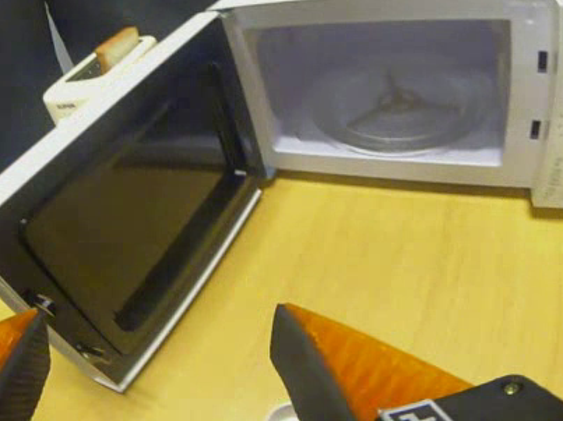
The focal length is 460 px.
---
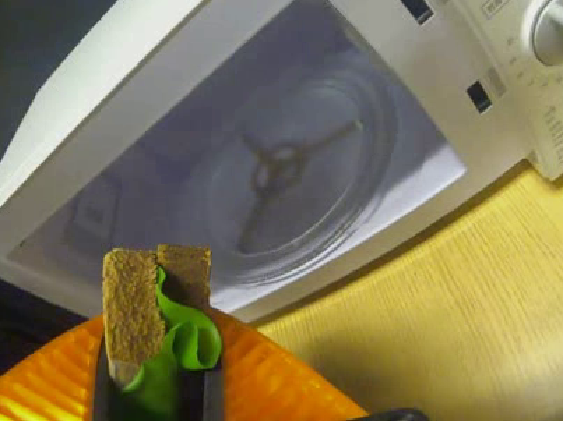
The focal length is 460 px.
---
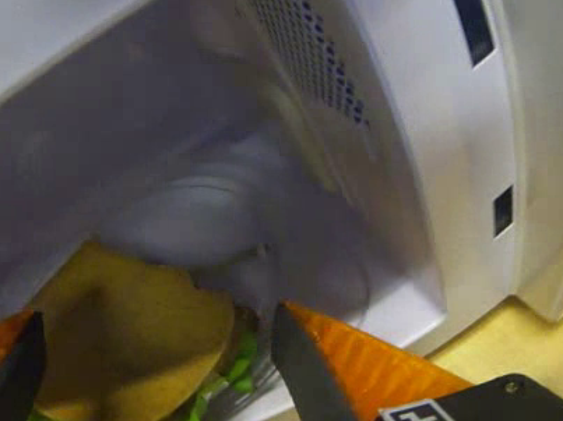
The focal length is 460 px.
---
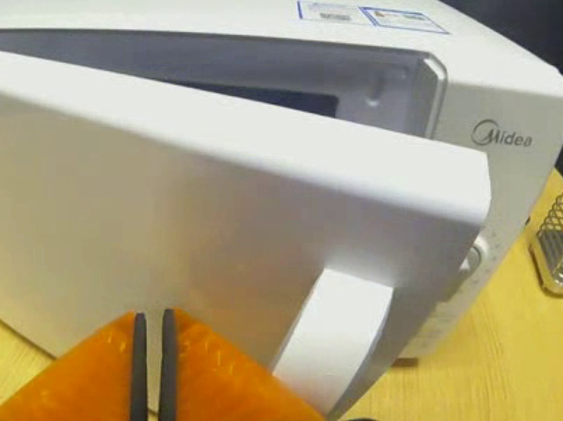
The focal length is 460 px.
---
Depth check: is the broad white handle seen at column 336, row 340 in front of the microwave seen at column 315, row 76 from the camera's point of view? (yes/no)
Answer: yes
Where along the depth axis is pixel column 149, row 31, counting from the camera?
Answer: approx. 17.9cm
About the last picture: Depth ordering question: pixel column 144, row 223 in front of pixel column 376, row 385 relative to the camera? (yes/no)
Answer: yes
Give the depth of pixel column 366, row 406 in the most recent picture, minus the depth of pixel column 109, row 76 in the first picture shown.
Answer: -27.9cm
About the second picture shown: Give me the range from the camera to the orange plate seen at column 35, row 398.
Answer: approx. 8.8cm
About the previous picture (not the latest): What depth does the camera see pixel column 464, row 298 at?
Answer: approx. 17.2cm
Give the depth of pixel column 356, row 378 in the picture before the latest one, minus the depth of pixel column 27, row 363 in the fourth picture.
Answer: -17.6cm
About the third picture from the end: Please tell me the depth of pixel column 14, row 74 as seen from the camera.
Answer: approx. 59.4cm
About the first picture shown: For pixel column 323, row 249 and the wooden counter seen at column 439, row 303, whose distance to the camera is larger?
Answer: pixel column 323, row 249
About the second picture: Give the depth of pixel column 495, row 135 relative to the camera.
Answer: approx. 25.8cm
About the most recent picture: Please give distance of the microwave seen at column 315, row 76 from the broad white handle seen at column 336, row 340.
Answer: approx. 12.7cm
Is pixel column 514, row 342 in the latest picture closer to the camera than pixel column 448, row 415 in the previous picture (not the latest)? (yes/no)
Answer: no
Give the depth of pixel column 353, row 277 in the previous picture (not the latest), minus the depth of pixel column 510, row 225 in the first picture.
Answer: -24.1cm
